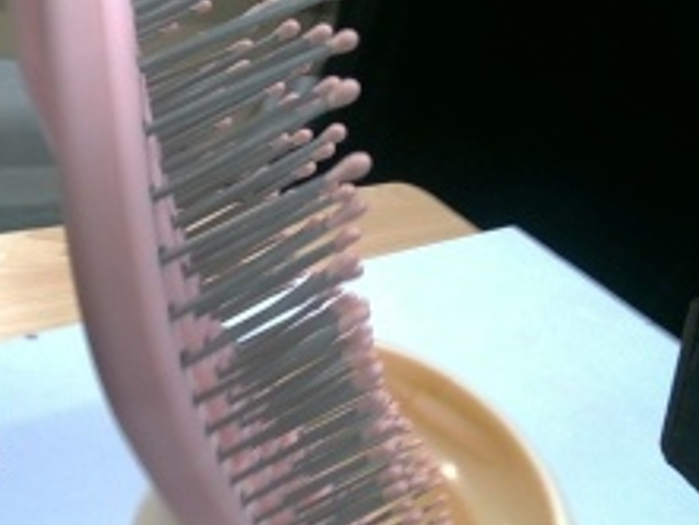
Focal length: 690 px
Q: how much further is the surface at [551, 194] than the surface at [55, 415] from the cam
Give it in inches.
A: The surface at [551, 194] is 38.2 inches farther back.
Q: how much further is the surface at [612, 131] than the surface at [453, 216] from the cam
Give it in inches.
A: The surface at [612, 131] is 22.0 inches farther back.
Q: how much further is the surface at [548, 169] than the surface at [469, 267] from the cam
Give it in inches.
A: The surface at [548, 169] is 29.1 inches farther back.
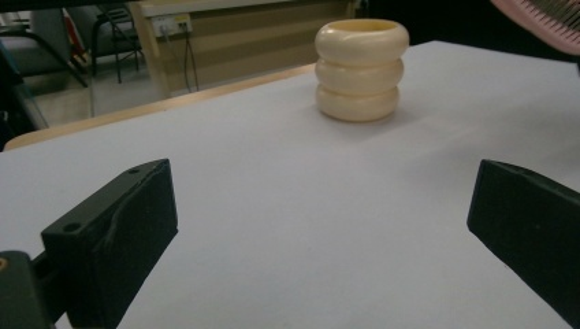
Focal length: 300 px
Q: how much further is the cream ribbed cup at [363, 70] than the surface at [268, 313] from the cam
Give it in inches.
A: The cream ribbed cup at [363, 70] is 5.9 inches farther back.
Q: how much further is the surface at [86, 111] than the surface at [25, 267] from the cam
Give it in inches.
A: The surface at [86, 111] is 86.5 inches farther back.
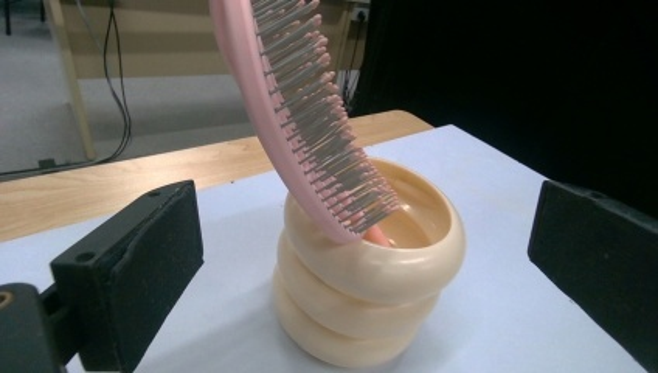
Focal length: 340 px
Q: how much further is the surface at [129, 106] than the surface at [520, 125] from the cam
Give it in inches.
A: The surface at [129, 106] is 26.4 inches farther back.
Q: how much further is the surface at [232, 111] than the surface at [489, 241] from the cam
Give it in inches.
A: The surface at [232, 111] is 61.5 inches farther back.
